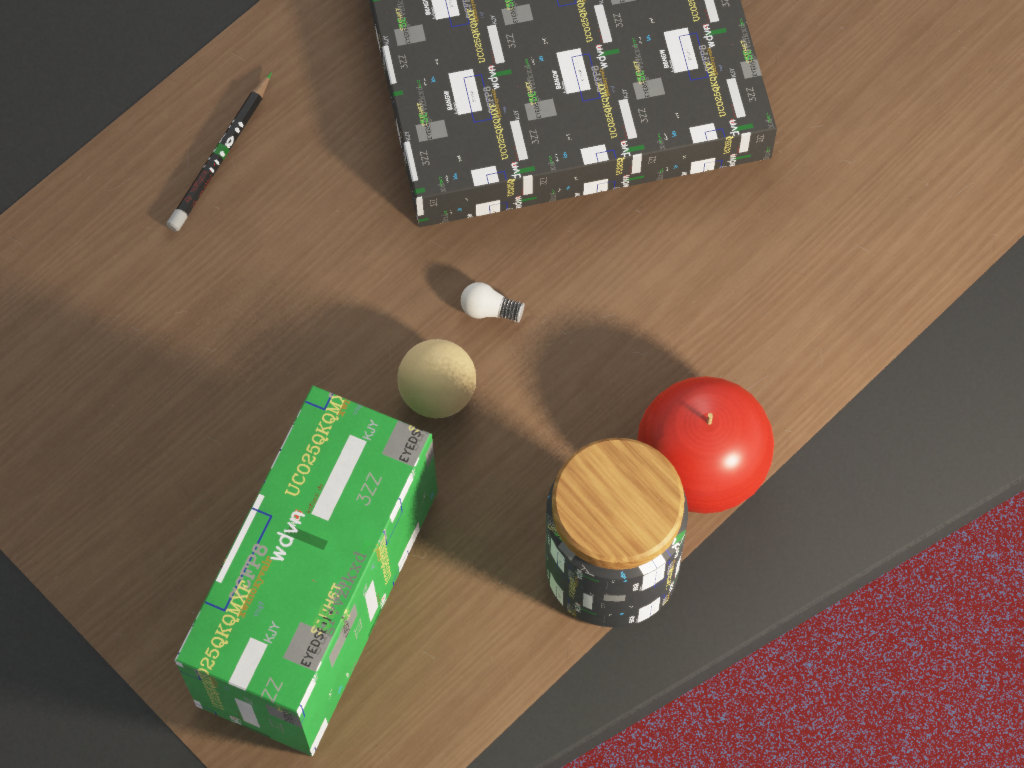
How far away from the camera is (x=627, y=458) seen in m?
1.288

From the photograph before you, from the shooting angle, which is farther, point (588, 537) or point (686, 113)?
point (686, 113)

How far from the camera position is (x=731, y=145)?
1445mm

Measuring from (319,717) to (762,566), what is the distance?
25.1 centimetres

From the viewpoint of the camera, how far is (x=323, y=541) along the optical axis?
1.294m

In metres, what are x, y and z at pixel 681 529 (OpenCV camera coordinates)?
(0.085, 0.073, 1.292)

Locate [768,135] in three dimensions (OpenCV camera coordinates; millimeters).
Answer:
(143, -139, 1443)

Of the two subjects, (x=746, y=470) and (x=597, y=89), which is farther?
(x=597, y=89)

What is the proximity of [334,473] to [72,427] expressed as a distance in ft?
0.611

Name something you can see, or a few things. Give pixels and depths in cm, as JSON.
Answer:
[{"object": "bulb", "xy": [489, 303], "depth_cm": 142.1}, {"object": "ball", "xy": [436, 378], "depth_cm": 137.9}]

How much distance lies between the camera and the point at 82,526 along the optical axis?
139.3 cm

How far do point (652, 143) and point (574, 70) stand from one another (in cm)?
6.3

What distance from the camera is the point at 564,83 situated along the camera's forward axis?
144.9 cm

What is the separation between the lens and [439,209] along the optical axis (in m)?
1.441

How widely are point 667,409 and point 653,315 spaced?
0.329 feet

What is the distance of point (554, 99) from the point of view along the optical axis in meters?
1.445

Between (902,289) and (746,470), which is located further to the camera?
(902,289)

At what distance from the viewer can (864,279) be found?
144.4cm
